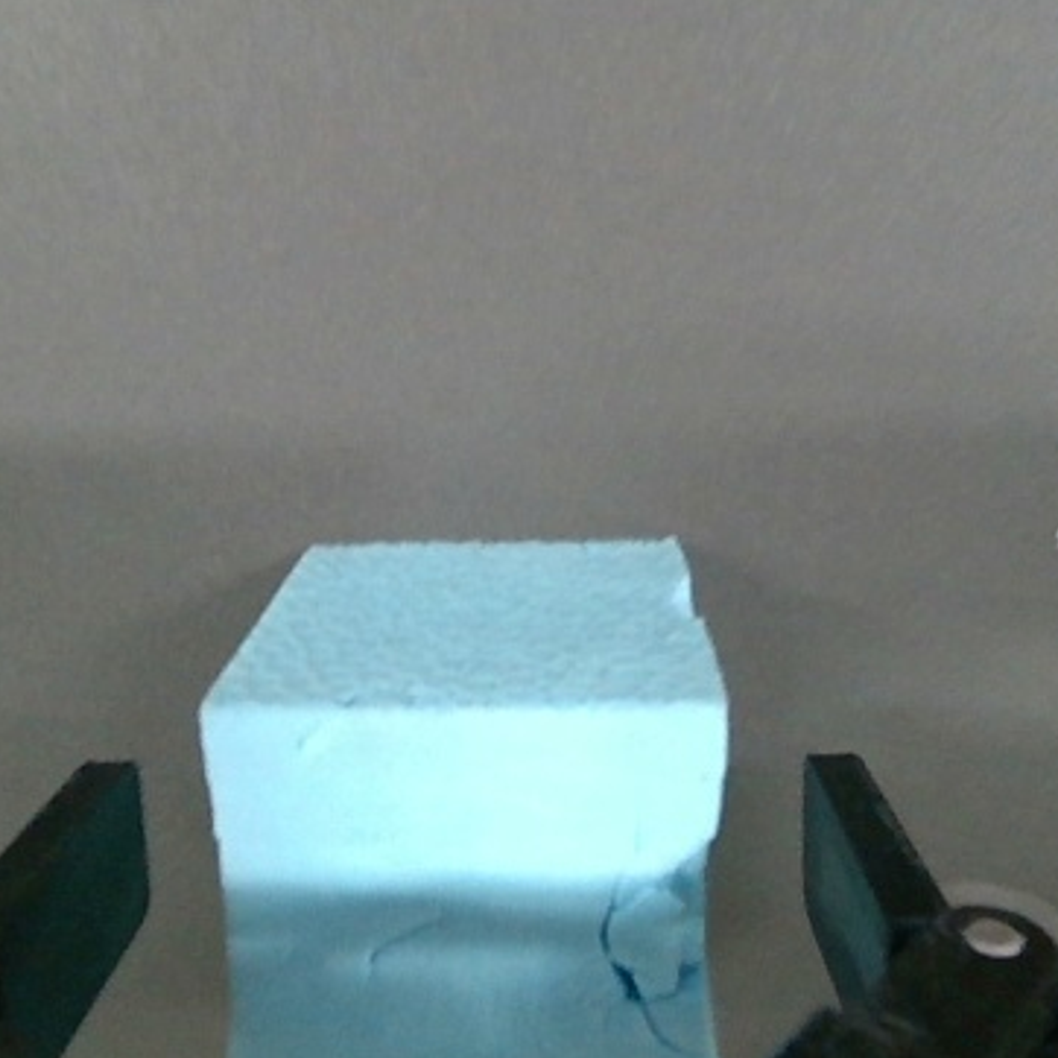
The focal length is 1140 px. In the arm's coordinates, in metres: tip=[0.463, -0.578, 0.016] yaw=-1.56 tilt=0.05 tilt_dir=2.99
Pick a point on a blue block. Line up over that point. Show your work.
Blue block: pixel (472, 819)
Where the gripper would land: (478, 832)
Error right in the picture ≈ 0.002 m
Error up in the picture ≈ 0.019 m
Picture right, in the arm's axes = (cos(yaw), sin(yaw)) = (cos(-1.56), sin(-1.56)) = (0.011, -1.000)
Picture up, in the arm's axes = (-sin(yaw), cos(yaw)) = (1.000, 0.011)
Move = error right × picture right + error up × picture up = 0.002 × (0.011, -1.000) + 0.019 × (1.000, 0.011) = (0.019, -0.002) m
Goal = tip + move = (0.463, -0.578) + (0.019, -0.002) = (0.482, -0.580) m
Length of the move = √(0.019² + (-0.002)²) = 0.019 m
Lined up to begin with (within 0.02 m)? 0.019 < 0.02, so yes
